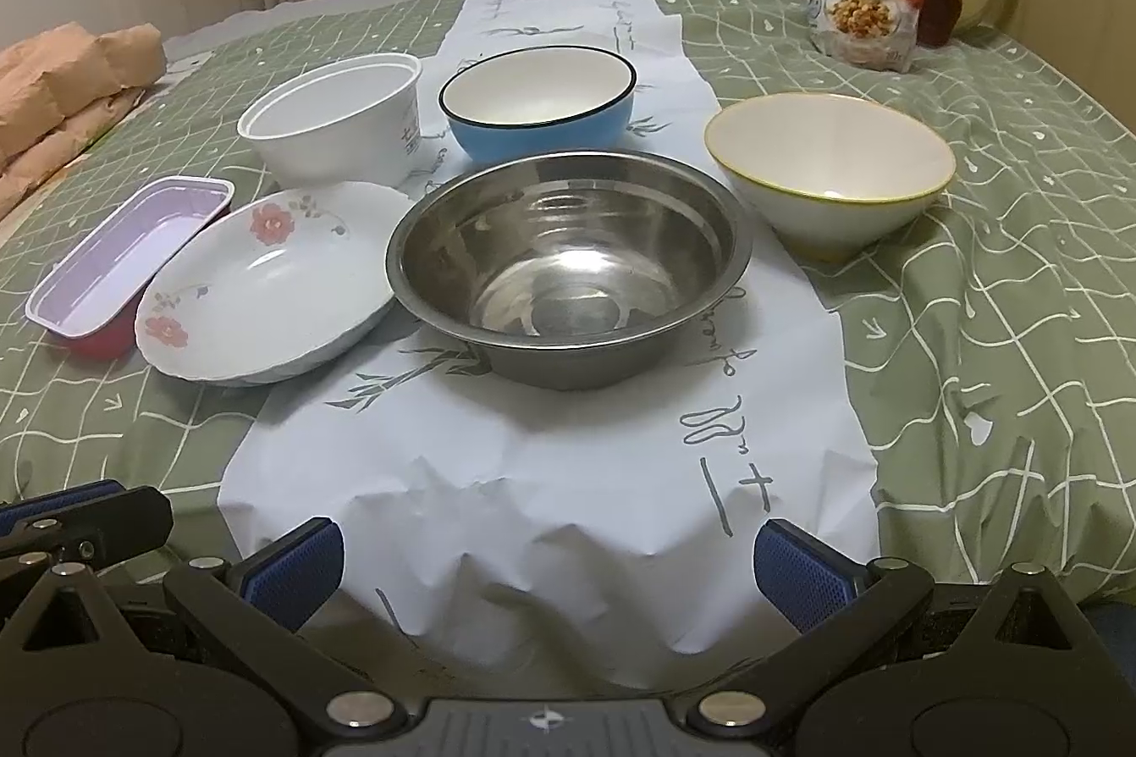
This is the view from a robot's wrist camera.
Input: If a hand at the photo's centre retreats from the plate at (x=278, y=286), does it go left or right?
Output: right
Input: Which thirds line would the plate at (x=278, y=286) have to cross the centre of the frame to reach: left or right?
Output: right
